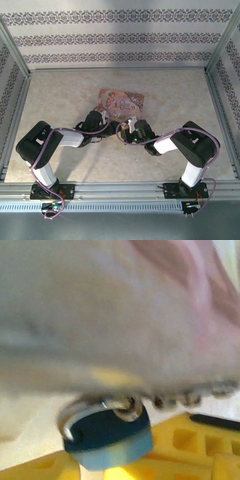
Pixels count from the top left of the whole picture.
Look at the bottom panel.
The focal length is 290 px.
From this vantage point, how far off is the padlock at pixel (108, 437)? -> 8.5 cm from the camera.
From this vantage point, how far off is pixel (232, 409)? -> 26.0 cm from the camera.
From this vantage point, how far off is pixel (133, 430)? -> 8.8 cm from the camera.
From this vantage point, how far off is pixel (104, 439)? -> 8.5 cm from the camera.
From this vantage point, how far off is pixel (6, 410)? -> 10.6 cm from the camera.
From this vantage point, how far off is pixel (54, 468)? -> 7.8 cm from the camera.
